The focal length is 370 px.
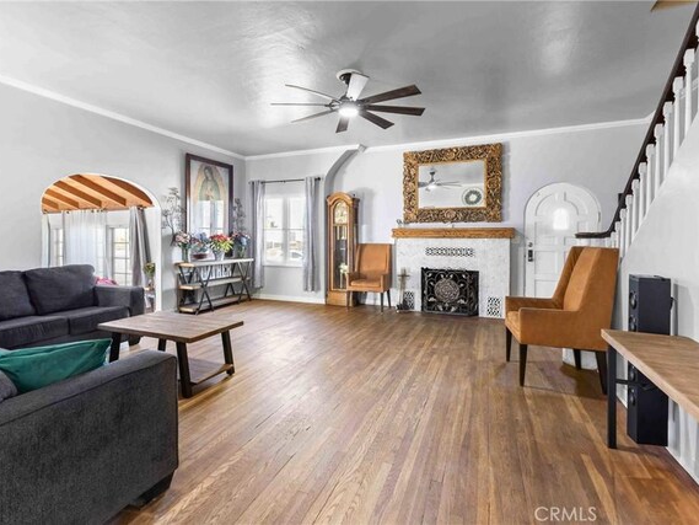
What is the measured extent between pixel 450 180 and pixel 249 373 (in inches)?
170

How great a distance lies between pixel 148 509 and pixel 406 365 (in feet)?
7.61

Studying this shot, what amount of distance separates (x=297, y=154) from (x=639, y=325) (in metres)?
5.72

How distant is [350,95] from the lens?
3.47 meters

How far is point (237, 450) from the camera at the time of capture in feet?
6.61

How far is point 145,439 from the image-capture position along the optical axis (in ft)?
4.96

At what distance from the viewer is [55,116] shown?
3946mm

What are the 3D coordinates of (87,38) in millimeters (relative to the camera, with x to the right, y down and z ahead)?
(-2078, -1773, 2815)

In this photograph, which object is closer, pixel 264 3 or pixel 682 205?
pixel 682 205

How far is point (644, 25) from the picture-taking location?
2.85 m

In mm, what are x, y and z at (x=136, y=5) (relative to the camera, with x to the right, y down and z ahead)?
(-1459, -1759, 2446)

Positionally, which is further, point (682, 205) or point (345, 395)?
point (345, 395)

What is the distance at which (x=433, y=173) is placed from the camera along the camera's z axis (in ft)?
19.5

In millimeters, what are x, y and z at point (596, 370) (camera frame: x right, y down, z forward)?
(2192, 963, 3343)

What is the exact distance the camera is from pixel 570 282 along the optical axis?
3480mm

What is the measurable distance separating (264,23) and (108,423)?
2.75m

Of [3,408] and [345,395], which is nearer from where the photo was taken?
[3,408]

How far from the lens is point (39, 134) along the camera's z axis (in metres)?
3.82

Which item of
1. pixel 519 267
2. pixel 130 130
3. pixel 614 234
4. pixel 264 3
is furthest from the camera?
pixel 519 267

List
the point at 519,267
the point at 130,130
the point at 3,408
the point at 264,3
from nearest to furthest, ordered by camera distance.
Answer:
the point at 3,408, the point at 264,3, the point at 130,130, the point at 519,267

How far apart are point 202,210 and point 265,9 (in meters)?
4.11

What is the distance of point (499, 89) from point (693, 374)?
11.1 feet

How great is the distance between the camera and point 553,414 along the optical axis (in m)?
2.50
